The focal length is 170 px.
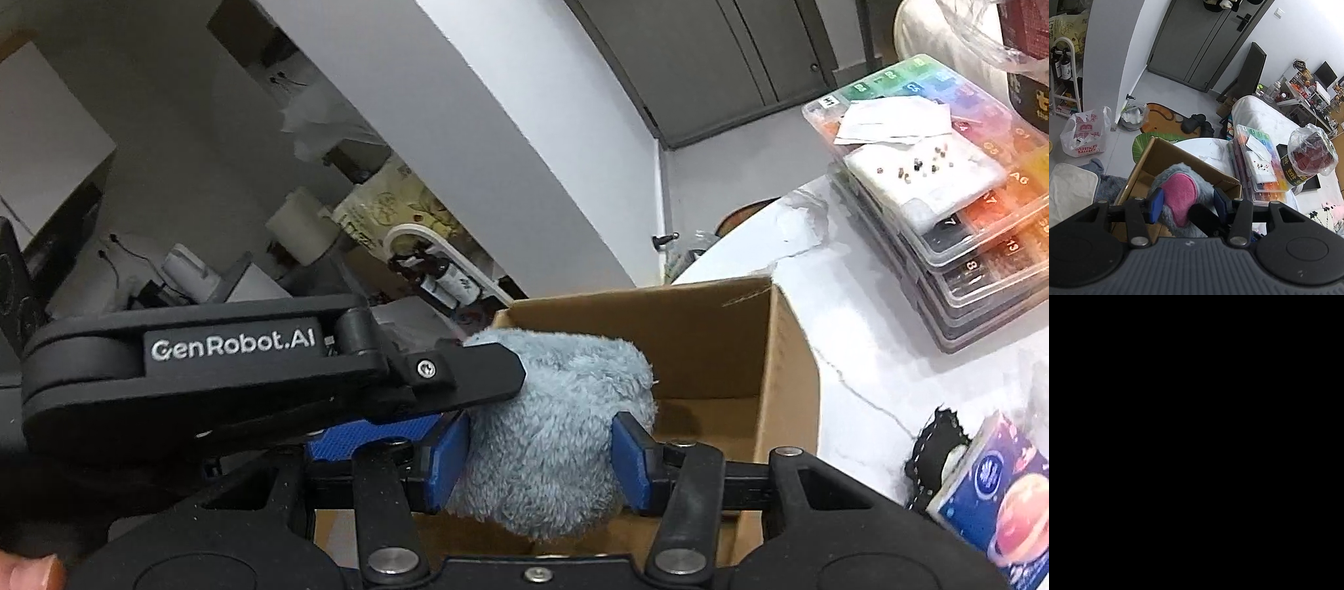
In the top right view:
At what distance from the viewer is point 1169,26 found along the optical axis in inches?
51.29

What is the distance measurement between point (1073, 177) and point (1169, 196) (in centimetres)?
94.9

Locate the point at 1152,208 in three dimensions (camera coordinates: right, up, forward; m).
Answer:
(-0.029, -0.040, 0.102)

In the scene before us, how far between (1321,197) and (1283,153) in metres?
0.560

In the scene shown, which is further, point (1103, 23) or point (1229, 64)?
point (1229, 64)

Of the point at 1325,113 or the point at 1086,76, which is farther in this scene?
the point at 1325,113

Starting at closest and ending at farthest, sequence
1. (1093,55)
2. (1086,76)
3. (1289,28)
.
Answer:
(1093,55) → (1086,76) → (1289,28)

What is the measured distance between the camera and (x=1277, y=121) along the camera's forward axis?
51.66 inches

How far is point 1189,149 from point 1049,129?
111.4cm

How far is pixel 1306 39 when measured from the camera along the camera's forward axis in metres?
1.223

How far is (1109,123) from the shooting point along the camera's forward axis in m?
0.836

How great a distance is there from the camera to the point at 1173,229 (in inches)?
5.27

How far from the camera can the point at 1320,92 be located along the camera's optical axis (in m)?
1.478

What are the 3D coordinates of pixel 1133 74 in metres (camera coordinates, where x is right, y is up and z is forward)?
(-0.456, 0.540, 1.086)

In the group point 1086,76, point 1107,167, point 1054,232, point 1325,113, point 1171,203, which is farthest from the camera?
point 1325,113

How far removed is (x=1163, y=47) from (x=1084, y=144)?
4.140 feet

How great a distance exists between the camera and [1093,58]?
660 millimetres

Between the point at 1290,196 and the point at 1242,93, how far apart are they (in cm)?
127.9

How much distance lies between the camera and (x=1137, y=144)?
113.8cm

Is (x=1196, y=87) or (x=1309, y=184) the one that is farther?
(x=1196, y=87)

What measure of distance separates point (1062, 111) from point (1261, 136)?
125.4 cm

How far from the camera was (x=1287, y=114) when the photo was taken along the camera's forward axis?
1.872m

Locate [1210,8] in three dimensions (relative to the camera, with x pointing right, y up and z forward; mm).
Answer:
(134, 1203, 1093)
